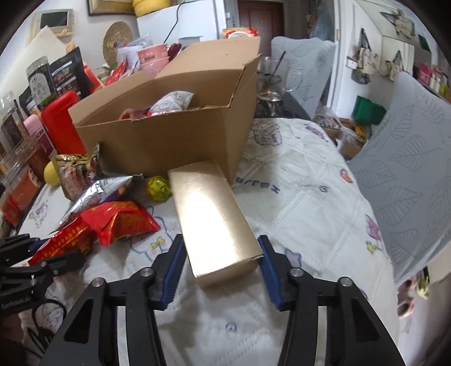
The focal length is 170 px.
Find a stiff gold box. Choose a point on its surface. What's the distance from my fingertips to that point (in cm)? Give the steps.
Where the fingertips would meet: pixel (223, 240), depth ≈ 12.9 cm
Stiff gold box: pixel (211, 216), depth ≈ 11.9 cm
Forward = object depth - fingertip depth = 11.9 - 12.9 = -1.0 cm
Right of the fingertips ≈ -0.8 cm
Down from the fingertips ≈ -1.9 cm
Straight-line distance = √(forward² + right² + down²) = √((-1.0)² + (-0.8)² + (-1.9)²) = 2.3 cm
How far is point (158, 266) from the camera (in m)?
0.081
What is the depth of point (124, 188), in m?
0.154
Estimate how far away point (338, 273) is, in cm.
10.9
